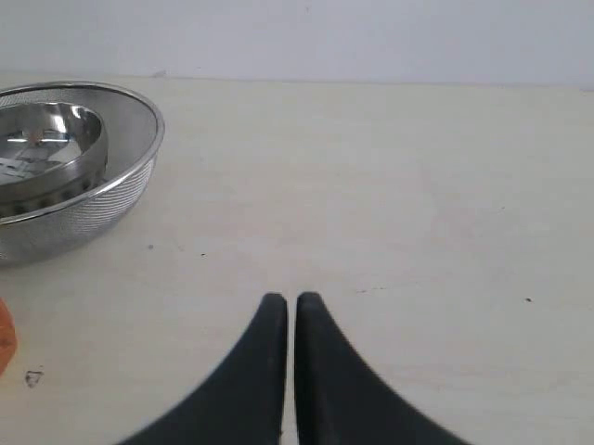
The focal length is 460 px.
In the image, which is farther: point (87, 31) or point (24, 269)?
point (87, 31)

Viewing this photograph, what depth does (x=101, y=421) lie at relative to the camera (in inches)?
10.64

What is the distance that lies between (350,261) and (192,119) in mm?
314

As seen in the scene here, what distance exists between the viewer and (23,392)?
0.930 ft

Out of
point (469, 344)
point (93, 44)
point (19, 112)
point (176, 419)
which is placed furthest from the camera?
point (93, 44)

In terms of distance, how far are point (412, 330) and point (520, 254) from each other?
13.4 cm

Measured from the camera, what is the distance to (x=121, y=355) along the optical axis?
30.6cm

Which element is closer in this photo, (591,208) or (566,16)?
(591,208)

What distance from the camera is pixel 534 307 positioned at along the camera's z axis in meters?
0.344

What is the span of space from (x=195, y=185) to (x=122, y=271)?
12.7cm

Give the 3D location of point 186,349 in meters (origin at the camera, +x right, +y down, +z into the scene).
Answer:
(-0.074, 0.098, 0.310)

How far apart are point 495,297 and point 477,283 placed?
0.017 meters

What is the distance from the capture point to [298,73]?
66.7cm

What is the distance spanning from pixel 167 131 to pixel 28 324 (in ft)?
0.958

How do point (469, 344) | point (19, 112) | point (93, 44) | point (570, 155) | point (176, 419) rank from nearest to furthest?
1. point (176, 419)
2. point (469, 344)
3. point (19, 112)
4. point (570, 155)
5. point (93, 44)

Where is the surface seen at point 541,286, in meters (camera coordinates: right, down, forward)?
(0.192, 0.064, 0.361)

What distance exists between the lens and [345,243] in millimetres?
398

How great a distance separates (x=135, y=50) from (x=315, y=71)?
0.256m

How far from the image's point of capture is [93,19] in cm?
62.4

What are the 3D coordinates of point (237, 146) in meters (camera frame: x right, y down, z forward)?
(-0.068, -0.066, 0.532)

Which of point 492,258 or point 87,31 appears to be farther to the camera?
point 87,31

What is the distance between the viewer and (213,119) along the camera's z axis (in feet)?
1.925

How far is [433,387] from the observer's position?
290mm
